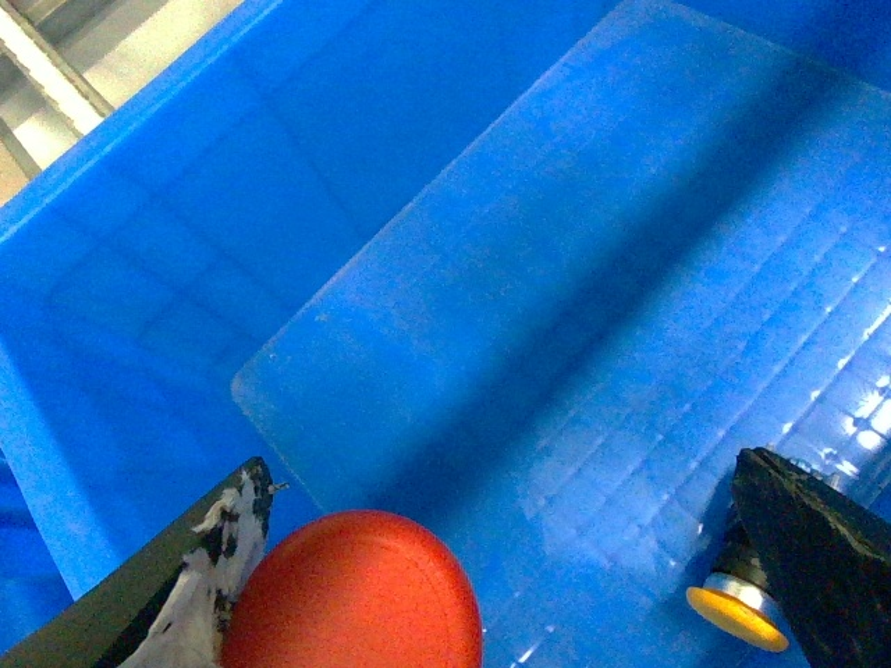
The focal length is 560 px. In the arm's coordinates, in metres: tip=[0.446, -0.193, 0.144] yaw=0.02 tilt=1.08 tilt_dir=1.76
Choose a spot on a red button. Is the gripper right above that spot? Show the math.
Red button: pixel (355, 592)
Going straight down, the gripper lands at: (616, 590)
Gap right in the image ≈ -0.018 m
Gap up in the image ≈ -0.021 m
Image right, in the arm's axes = (cos(yaw), sin(yaw)) = (cos(0.02), sin(0.02)) = (1.000, 0.020)
Image up, in the arm's axes = (-sin(yaw), cos(yaw)) = (-0.020, 1.000)
Move = gap right * image right + gap up * image up = -0.018 * (1.000, 0.020) + (-0.021) * (-0.020, 1.000) = (-0.018, -0.021) m
Target = tip + move = (0.446, -0.193) + (-0.018, -0.021) = (0.428, -0.214) m
Length of the move = sqrt((-0.018)^2 + (-0.021)^2) = 0.028 m
Lined up (within 0.02 m)? 0.028 >= 0.02, so no
